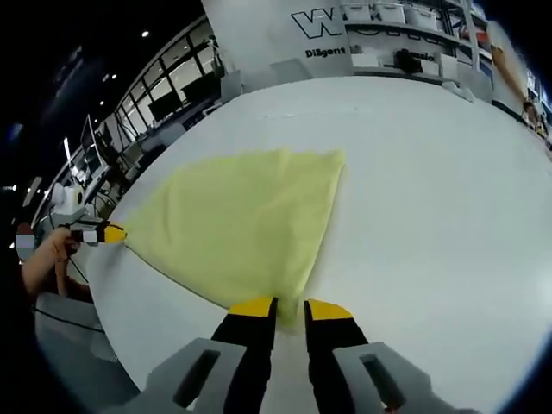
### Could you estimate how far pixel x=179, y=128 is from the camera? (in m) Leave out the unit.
1.680

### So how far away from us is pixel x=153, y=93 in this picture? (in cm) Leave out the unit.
281.1

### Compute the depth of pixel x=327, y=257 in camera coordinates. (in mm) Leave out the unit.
148

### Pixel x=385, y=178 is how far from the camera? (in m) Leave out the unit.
0.187

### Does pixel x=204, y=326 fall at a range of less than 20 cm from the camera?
yes

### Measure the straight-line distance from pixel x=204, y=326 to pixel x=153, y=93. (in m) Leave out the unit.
5.235

